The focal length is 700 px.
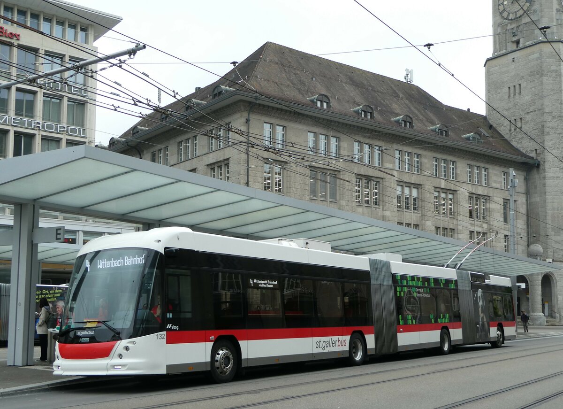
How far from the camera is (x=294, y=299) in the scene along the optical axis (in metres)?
15.5

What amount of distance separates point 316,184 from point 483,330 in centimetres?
2697

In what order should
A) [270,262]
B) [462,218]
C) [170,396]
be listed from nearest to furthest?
[170,396], [270,262], [462,218]

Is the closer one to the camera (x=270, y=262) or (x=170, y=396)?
(x=170, y=396)

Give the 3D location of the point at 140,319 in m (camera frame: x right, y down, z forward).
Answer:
(-2.36, 1.92, 11.77)

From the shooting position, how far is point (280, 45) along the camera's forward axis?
5591 centimetres

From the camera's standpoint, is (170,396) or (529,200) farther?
(529,200)

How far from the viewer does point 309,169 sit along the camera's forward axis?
44.1m

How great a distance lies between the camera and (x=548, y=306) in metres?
69.4

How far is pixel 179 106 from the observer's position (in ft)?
193

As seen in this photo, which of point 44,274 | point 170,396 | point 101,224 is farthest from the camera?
point 101,224

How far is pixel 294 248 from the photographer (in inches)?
626

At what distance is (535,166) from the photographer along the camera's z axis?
69.7 m

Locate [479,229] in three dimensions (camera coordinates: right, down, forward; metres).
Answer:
(18.05, 2.31, 63.81)

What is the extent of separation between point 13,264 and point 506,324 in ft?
62.5

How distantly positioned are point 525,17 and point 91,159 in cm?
6443

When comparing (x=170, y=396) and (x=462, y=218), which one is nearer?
(x=170, y=396)

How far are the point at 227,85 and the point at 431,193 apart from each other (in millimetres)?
20257

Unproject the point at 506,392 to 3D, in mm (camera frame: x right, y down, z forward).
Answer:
(3674, 3066, 11422)

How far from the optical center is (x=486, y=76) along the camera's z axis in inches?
2968

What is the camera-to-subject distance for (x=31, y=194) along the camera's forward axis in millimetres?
15305

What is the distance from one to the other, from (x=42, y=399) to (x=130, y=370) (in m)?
1.42

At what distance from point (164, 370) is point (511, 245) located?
108 feet
